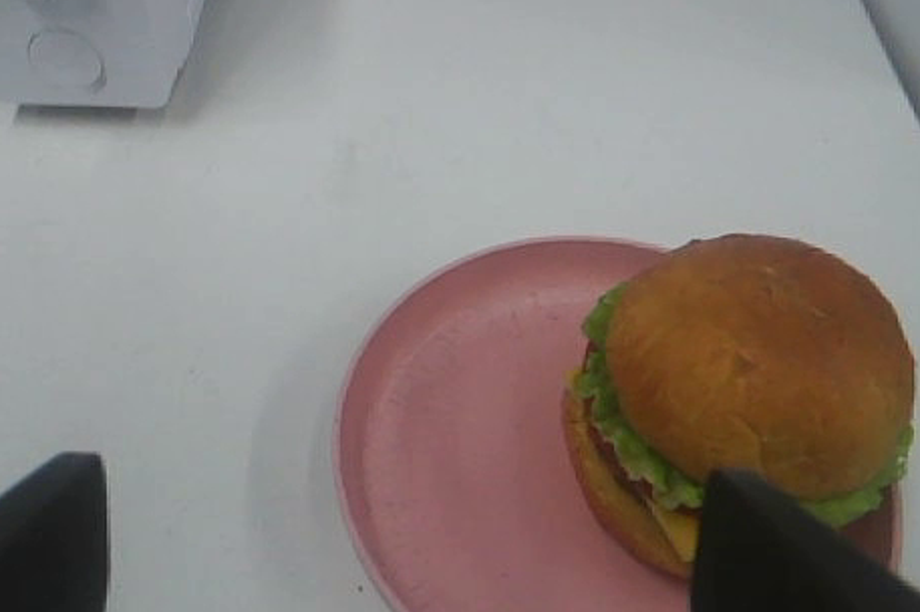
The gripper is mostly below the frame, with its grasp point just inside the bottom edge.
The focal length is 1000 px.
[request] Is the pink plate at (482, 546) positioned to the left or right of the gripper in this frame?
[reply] Right
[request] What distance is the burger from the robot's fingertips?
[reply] Roughly 19.8 centimeters
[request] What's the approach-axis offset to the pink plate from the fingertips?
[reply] Roughly 20.8 centimeters
